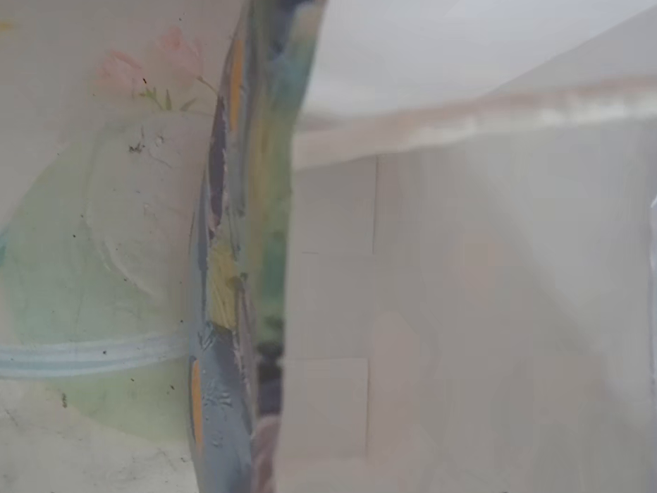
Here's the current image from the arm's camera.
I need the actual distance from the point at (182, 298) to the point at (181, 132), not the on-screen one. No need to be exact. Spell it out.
Ten centimetres.
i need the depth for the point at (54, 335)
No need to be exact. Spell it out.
Twenty-nine centimetres.
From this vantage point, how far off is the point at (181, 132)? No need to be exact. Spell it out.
Thirty-one centimetres.
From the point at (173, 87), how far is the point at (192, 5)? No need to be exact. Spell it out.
Five centimetres.
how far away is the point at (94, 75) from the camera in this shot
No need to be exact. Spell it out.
Thirty centimetres.
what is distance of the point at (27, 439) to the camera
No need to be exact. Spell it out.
Twenty-nine centimetres.
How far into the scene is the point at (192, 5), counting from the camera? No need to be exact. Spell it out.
Thirty-two centimetres.
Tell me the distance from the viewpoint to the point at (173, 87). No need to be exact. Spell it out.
Thirty-one centimetres.
